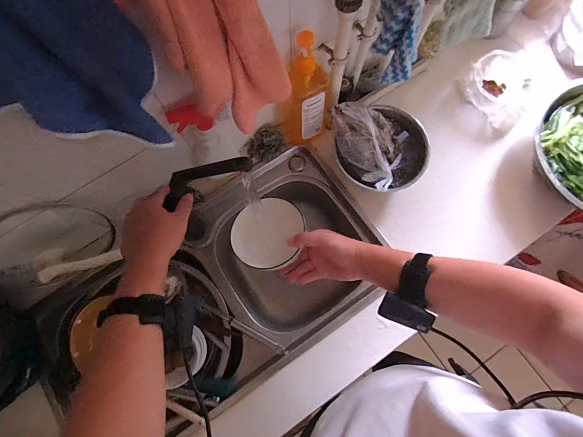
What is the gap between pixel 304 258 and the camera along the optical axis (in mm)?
553

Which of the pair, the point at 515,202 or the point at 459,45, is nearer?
the point at 515,202

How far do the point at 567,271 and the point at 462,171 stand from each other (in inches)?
28.00

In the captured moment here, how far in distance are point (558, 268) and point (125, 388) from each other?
1.365 metres

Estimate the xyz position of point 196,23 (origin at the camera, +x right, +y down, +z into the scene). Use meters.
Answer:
(-0.105, -0.215, 0.344)

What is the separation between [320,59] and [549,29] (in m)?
0.681

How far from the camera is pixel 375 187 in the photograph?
2.096 feet

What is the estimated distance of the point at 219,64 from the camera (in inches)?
15.93

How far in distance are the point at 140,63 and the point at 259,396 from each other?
60.6 centimetres

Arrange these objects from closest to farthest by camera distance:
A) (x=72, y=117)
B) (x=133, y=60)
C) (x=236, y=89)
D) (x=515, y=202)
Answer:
(x=72, y=117) < (x=133, y=60) < (x=236, y=89) < (x=515, y=202)

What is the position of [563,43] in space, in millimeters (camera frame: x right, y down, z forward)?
(628, -404, 723)

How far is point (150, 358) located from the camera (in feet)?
1.106

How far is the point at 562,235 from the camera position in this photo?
1.010 metres

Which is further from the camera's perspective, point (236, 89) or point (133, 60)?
point (236, 89)

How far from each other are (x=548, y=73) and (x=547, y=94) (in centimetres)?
9.2

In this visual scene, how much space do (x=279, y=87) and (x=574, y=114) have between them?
2.166ft

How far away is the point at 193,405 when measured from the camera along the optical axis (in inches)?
23.82

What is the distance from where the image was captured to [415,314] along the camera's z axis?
16.81 inches

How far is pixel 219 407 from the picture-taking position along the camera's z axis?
0.595m

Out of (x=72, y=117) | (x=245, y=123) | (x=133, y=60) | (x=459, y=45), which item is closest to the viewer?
(x=72, y=117)

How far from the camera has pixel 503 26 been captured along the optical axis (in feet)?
2.489

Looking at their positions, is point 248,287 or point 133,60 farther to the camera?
point 248,287

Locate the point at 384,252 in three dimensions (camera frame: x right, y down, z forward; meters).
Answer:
(0.138, 0.050, 0.465)
